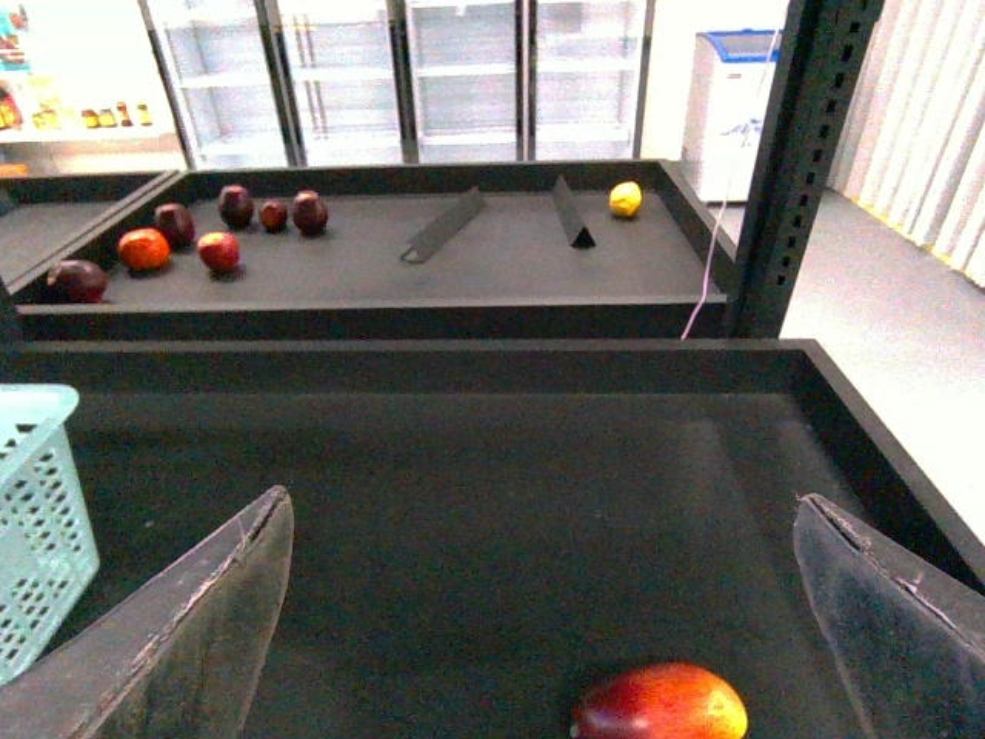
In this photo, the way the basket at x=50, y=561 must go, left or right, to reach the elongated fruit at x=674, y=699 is right.
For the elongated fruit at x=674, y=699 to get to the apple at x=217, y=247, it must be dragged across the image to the left.
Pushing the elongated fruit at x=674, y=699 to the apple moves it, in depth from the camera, farther
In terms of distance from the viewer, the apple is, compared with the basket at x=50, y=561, farther.
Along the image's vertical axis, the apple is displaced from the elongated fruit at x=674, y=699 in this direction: up.
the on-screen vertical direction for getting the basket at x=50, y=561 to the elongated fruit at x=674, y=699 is down
